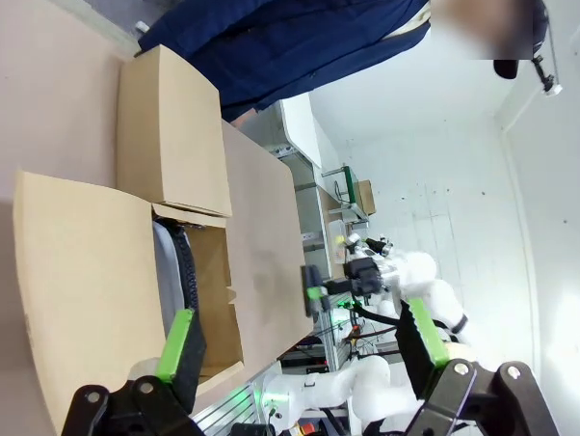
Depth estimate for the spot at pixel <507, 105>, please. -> About 2792 millimetres
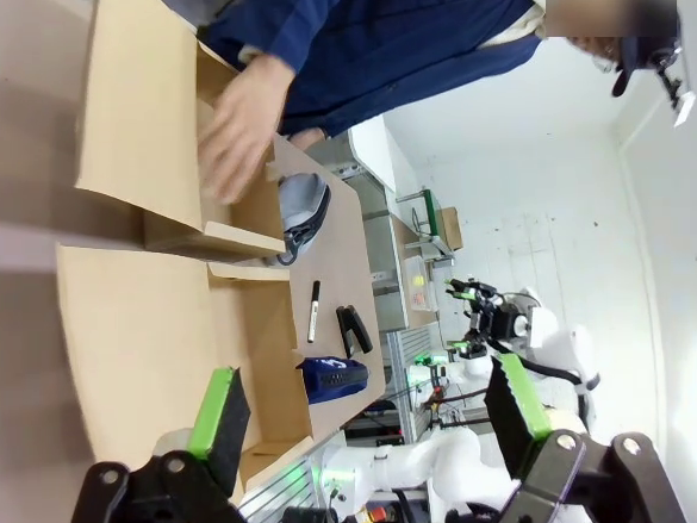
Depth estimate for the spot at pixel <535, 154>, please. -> About 3222 millimetres
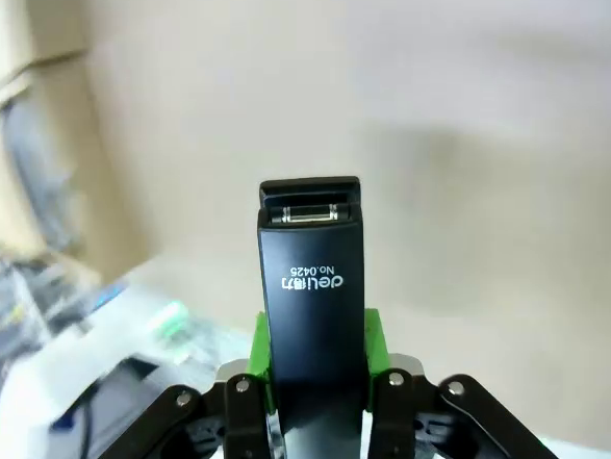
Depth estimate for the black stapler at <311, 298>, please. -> About 106 millimetres
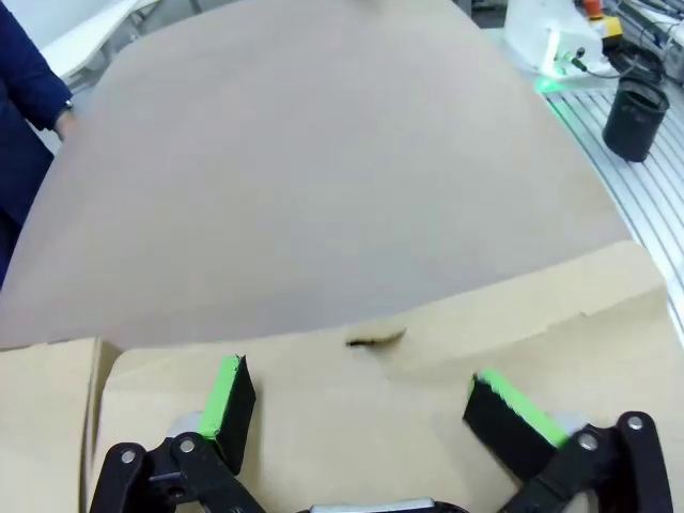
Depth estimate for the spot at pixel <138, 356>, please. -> About 156 millimetres
